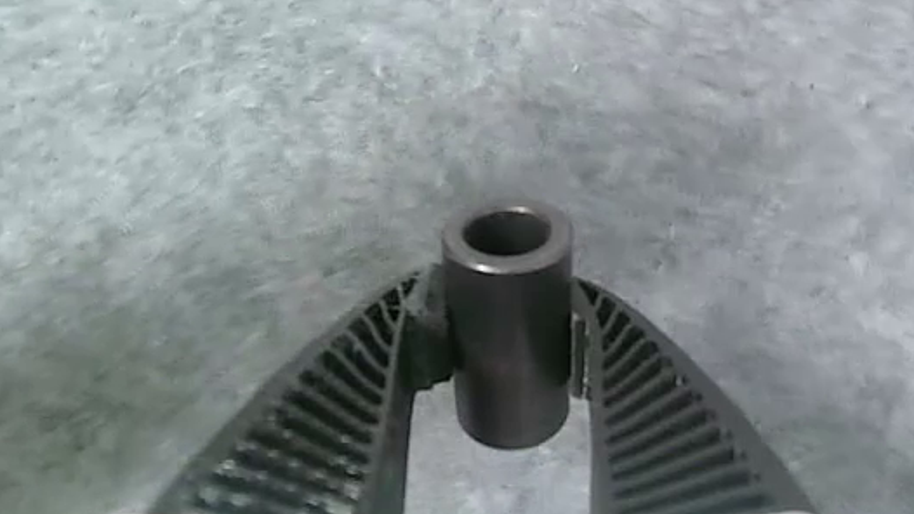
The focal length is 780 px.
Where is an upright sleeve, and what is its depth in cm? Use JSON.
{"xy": [508, 348], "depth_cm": 12.1}
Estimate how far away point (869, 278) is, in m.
0.238
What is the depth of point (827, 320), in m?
0.232
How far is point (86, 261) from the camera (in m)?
0.238
